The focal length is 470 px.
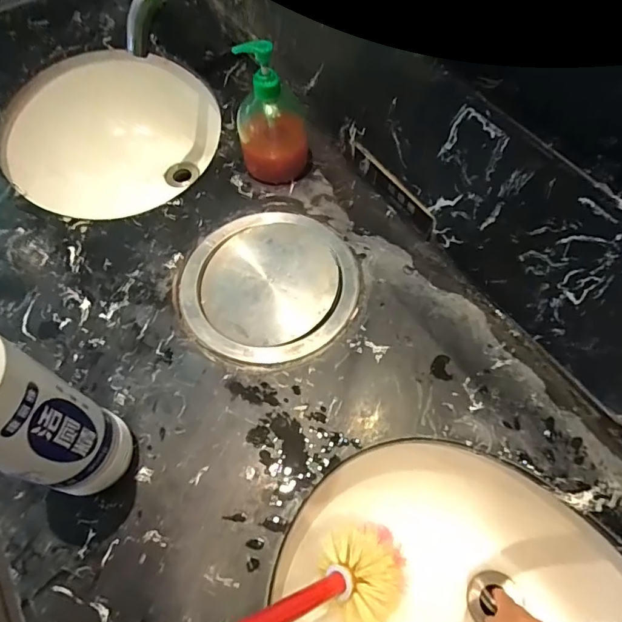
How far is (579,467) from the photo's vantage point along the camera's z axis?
0.436 metres

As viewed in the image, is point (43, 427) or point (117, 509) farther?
point (117, 509)

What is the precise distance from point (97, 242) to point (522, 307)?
1.638 feet

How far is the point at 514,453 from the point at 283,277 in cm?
30.2

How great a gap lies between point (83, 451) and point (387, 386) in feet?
0.927

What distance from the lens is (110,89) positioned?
784mm

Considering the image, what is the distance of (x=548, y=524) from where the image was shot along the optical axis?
521 millimetres

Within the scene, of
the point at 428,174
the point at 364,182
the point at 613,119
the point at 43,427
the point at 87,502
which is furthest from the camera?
the point at 364,182

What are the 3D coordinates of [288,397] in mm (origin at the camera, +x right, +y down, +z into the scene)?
(-23, 89, 479)

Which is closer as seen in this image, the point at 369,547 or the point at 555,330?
the point at 369,547

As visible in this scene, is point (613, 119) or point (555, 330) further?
point (555, 330)

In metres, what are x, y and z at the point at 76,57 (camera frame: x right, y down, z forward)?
(-0.389, -0.420, 0.777)

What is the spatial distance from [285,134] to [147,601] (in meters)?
0.518

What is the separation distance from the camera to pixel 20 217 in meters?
0.606

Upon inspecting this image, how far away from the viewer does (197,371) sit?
498 millimetres

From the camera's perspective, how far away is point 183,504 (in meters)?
0.433

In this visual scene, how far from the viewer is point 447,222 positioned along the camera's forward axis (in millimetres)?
516

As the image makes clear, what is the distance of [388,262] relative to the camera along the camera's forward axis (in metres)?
0.551

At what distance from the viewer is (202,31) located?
0.777m

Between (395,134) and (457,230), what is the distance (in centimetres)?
12.5

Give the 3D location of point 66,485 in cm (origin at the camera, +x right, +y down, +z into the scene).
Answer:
(-19.8, 14.1, 37.9)

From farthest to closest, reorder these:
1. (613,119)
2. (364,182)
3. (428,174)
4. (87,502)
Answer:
1. (364,182)
2. (428,174)
3. (87,502)
4. (613,119)

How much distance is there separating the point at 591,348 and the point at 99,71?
82.5 centimetres
